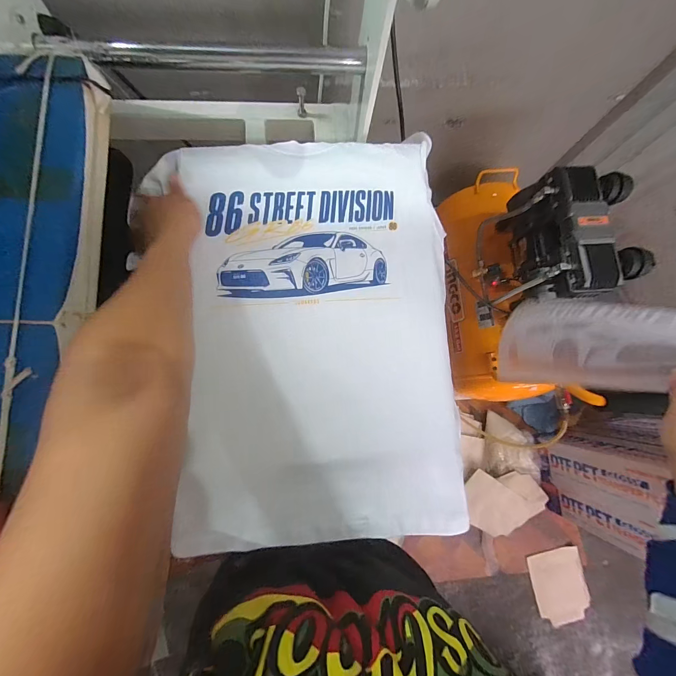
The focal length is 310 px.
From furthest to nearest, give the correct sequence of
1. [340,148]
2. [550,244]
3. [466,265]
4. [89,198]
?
[466,265] → [550,244] → [340,148] → [89,198]

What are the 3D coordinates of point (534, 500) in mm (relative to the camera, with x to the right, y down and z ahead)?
(784, 649, 1243)

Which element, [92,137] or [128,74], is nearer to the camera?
[92,137]

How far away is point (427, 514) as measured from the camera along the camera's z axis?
43.1 cm

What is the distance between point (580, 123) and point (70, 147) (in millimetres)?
1286

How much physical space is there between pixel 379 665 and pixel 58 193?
528 mm

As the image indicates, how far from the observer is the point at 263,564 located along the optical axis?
0.394 m

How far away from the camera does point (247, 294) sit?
45.5 centimetres

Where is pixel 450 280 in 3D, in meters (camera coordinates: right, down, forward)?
(0.353, -0.179, 0.972)

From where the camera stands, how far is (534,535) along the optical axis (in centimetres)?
131.6

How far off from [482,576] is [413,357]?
4.483 feet

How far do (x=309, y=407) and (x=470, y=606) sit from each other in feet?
4.649

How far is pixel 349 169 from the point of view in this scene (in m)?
0.498

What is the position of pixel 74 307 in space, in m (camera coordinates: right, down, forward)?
(-0.280, -0.032, 0.330)

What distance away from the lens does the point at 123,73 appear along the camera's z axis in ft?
2.097

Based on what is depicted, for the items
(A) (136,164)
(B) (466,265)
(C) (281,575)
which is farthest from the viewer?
(B) (466,265)

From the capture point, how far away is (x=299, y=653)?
0.200 meters

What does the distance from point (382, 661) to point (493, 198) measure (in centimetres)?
107.4

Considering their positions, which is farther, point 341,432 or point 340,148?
point 340,148

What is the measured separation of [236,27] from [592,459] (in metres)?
1.575

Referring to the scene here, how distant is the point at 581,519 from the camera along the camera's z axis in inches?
45.82

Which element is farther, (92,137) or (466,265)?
(466,265)

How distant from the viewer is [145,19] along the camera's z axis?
1.881ft
